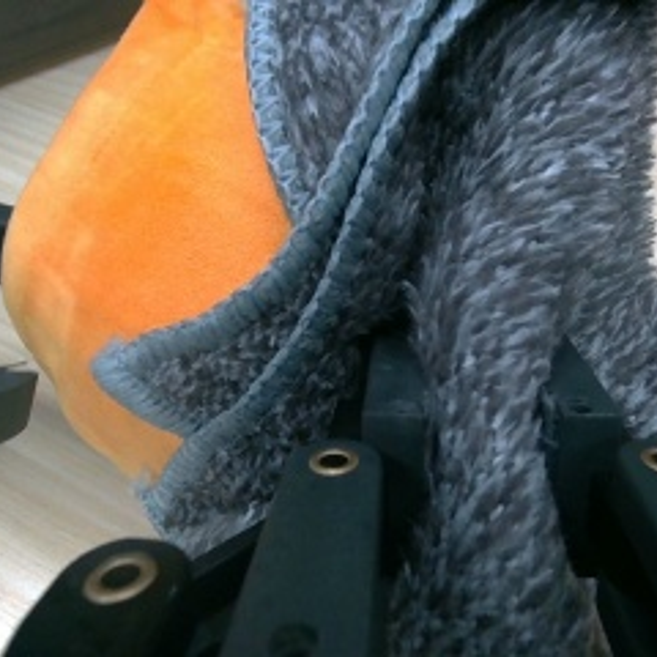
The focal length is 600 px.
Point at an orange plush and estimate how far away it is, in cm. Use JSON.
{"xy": [149, 225], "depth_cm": 9.6}
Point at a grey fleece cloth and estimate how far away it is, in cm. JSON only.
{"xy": [455, 116], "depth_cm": 8.8}
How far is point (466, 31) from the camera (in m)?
0.086
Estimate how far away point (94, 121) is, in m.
0.102
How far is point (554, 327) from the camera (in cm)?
8.4
